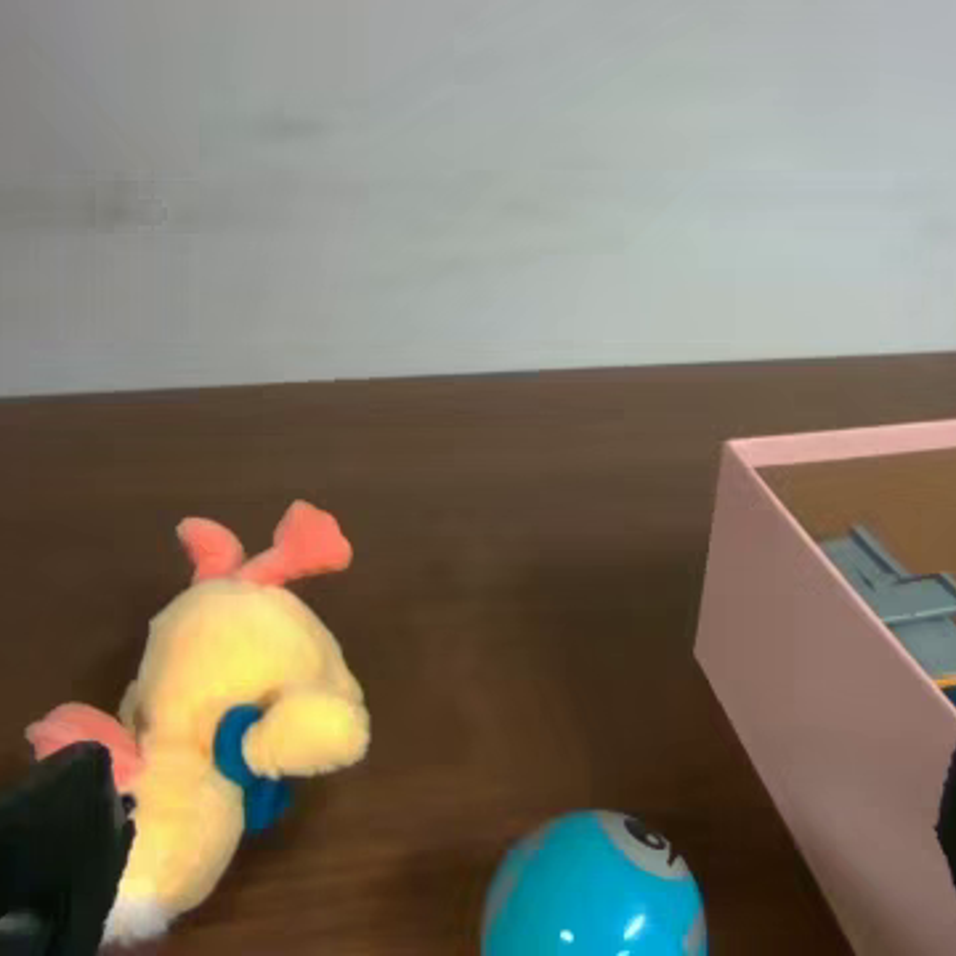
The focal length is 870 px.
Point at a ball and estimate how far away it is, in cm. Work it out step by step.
Pixel: (596, 890)
Endpoints: (492, 882), (694, 882)
Apparent size = 694 - 492 = 202 px
Real size ≈ 5.1 cm
Depth = focal length × real size / apparent size = 870 × 5.1 / 202 = 22.0 cm
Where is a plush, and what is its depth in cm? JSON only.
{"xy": [240, 705], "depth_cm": 26.8}
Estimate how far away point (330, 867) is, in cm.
27.6
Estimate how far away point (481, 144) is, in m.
0.561
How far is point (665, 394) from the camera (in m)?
0.603
